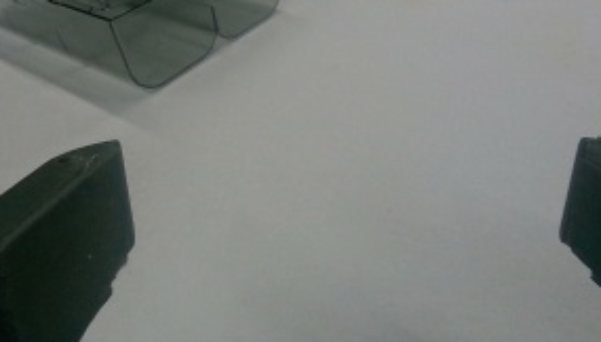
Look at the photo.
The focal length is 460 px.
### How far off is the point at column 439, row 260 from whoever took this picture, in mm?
Close to 152 millimeters.

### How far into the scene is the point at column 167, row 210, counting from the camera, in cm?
Close to 18.0 centimeters.

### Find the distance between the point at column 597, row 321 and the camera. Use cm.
Depth: 13.1 centimeters.

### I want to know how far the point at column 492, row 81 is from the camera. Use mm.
224 millimeters from the camera.

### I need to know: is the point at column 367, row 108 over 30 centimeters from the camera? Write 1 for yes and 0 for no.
0

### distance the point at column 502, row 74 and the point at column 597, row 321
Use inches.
Looks like 5.3 inches.

